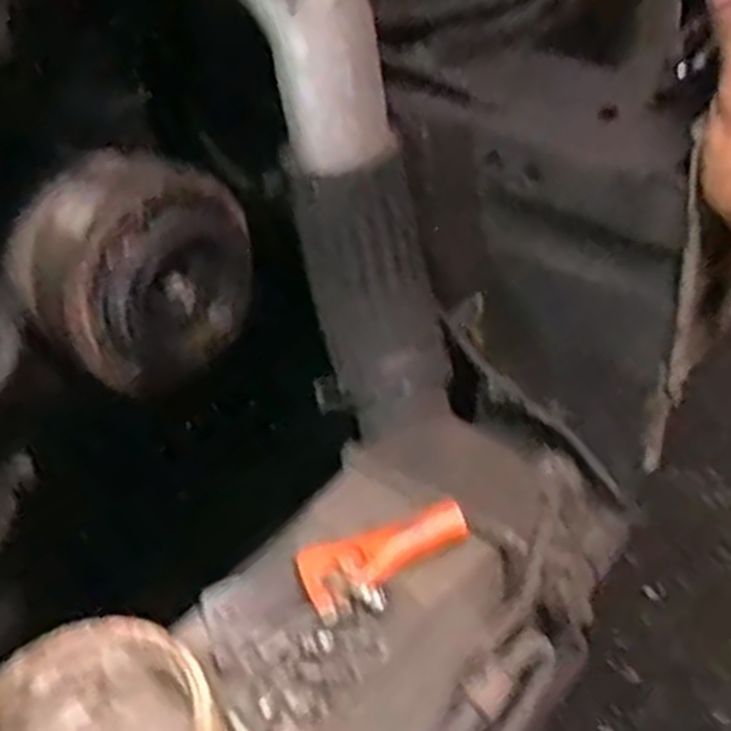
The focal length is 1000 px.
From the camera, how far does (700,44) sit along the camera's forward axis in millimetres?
486

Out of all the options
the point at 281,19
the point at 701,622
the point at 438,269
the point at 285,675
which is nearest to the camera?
the point at 285,675

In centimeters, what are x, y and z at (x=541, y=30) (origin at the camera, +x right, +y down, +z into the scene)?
(11.4, -21.7, 64.5)

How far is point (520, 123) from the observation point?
0.554 m

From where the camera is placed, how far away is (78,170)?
20.81 inches

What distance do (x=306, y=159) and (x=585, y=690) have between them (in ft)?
2.108

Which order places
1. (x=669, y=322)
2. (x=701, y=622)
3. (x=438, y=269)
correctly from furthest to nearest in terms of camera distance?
1. (x=701, y=622)
2. (x=438, y=269)
3. (x=669, y=322)

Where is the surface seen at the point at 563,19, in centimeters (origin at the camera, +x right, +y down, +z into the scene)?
(12.8, -22.4, 64.4)

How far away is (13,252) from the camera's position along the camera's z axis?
51.5 centimetres

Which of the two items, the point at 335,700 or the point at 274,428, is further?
the point at 274,428

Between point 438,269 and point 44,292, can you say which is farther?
point 438,269

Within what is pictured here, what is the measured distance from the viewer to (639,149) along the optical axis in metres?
0.499

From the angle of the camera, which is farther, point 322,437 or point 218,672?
point 322,437

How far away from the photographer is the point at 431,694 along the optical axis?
1.571ft

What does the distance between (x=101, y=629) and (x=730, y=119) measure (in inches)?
13.88

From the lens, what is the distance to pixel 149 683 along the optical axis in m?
0.399

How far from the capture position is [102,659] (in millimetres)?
399

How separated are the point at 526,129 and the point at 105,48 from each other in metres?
0.223

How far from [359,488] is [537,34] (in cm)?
33.0

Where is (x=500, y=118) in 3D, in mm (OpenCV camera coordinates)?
(76, -138, 558)

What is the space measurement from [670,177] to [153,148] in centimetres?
27.0

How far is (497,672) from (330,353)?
0.692ft

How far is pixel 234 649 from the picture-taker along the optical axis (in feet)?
1.391
